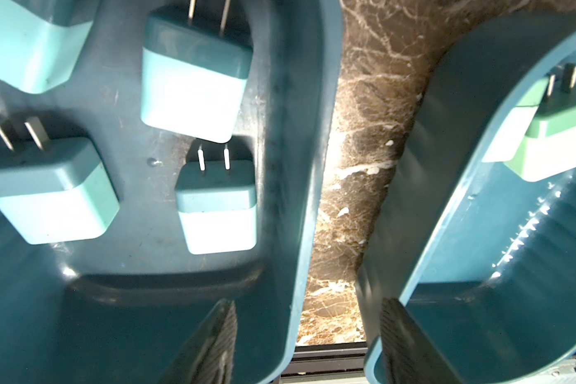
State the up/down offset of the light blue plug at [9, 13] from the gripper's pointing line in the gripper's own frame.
The light blue plug at [9, 13] is 8.6 centimeters up.
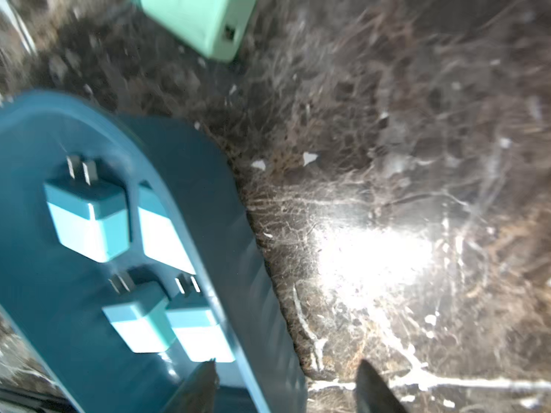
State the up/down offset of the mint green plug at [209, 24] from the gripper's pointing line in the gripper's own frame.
The mint green plug at [209, 24] is 11.0 centimeters up.
